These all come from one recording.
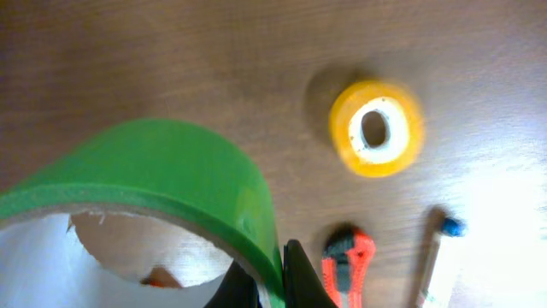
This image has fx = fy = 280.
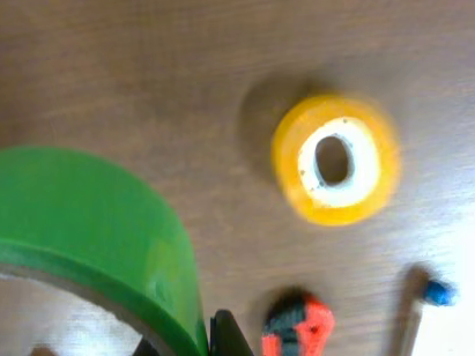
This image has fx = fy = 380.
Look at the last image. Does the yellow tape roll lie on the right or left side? right
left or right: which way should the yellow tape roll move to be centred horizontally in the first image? left
